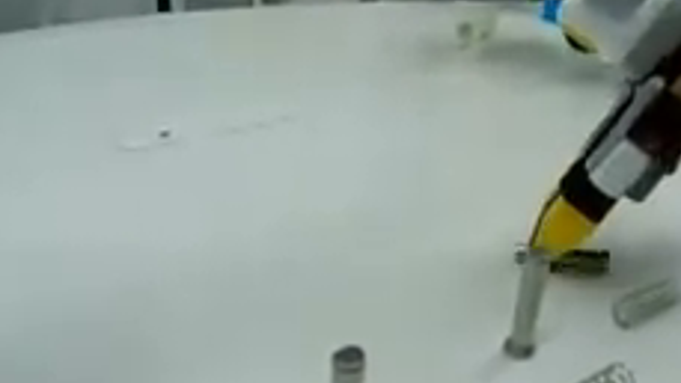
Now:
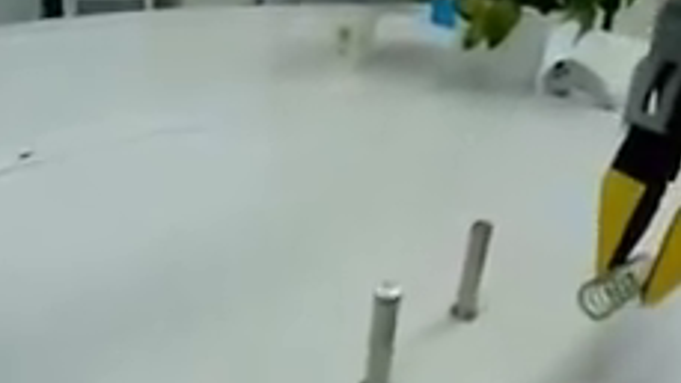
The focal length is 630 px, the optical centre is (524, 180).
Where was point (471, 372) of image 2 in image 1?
[600, 337]
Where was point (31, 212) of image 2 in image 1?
[171, 187]
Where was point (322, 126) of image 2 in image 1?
[448, 115]
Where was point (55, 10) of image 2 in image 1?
[164, 5]
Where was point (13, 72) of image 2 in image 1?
[137, 62]
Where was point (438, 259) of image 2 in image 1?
hidden
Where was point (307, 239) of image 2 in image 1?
[443, 216]
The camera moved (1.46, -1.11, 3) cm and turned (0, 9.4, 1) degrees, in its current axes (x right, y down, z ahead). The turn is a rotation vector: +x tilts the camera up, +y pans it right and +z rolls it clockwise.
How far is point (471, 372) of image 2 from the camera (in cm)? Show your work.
In image 1: (600, 337)
Lens distortion: too large to triangulate
Depth: about 30.6 cm
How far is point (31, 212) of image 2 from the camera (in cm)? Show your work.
In image 1: (171, 187)
Lens distortion: too large to triangulate
Depth: about 32.9 cm
